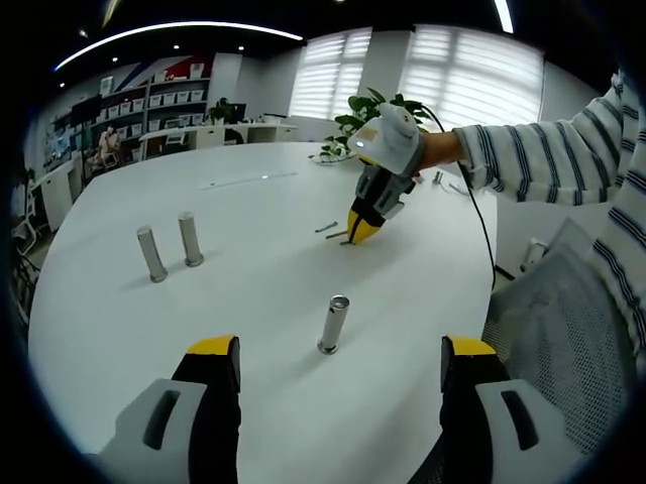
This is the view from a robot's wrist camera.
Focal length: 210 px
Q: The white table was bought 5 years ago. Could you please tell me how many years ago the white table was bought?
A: 5 years ago
Q: What's the range from the camera to the surface at (209, 273)? A rough figure will do. Write numbers in words.
A: two hundred fifteen millimetres
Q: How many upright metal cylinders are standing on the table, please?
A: There are three upright metal cylinders.
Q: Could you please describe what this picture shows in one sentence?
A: A wide-angle view of a bright office shows a white table with upright metal cylinders and small metal pieces on it, while a person in a striped sleeve uses a hand-held gripper near the small pieces.
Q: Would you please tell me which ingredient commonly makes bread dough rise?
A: Yeast
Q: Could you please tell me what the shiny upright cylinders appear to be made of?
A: Shiny, silvery metal
